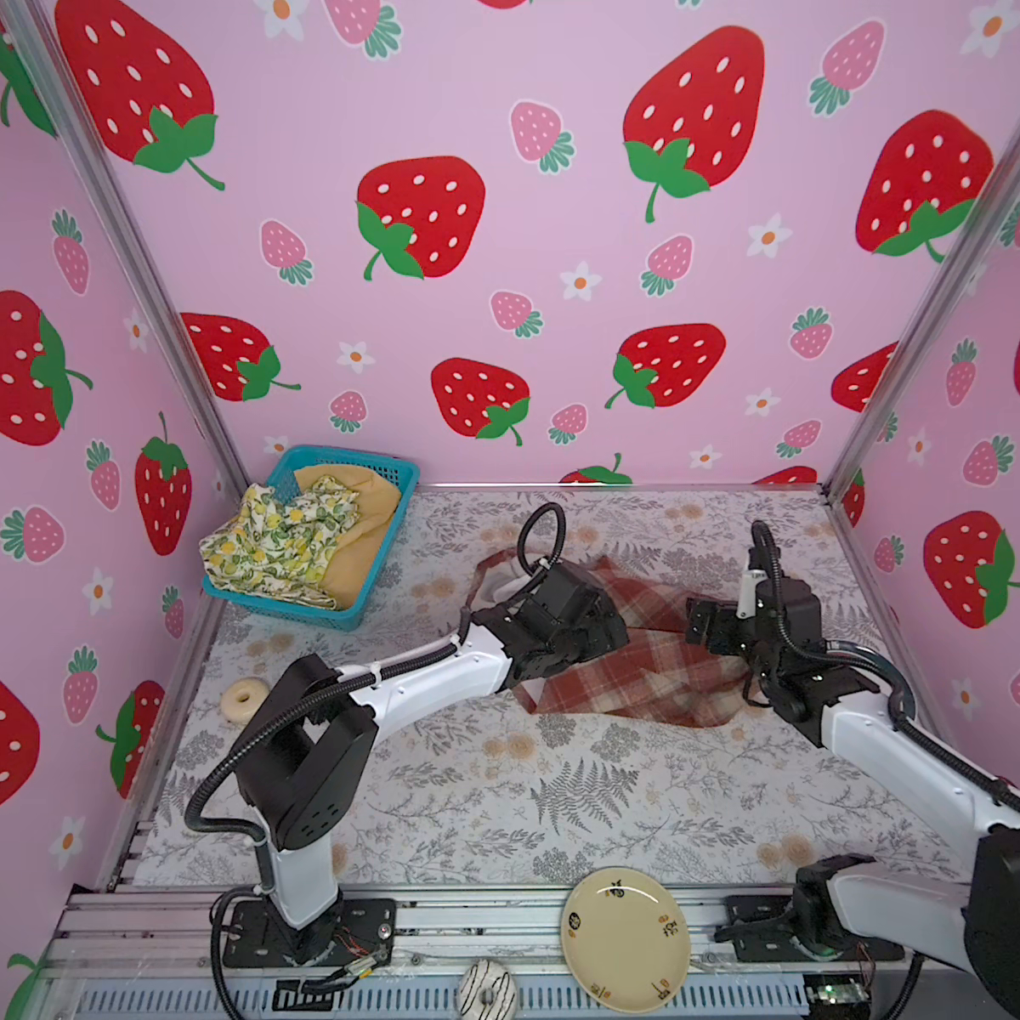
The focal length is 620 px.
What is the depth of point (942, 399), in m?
0.970
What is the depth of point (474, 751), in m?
0.907
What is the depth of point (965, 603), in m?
0.930
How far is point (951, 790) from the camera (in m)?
0.481
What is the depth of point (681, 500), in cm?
122.8
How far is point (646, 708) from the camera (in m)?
0.931
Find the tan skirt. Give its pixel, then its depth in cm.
(352, 569), 109.5 cm
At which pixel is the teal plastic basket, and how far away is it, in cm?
(349, 615), 94.1 cm
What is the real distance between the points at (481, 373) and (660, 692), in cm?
61.2
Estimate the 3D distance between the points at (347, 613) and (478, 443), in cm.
43.4
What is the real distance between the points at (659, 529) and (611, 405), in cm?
25.2
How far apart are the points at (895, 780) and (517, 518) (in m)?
0.781
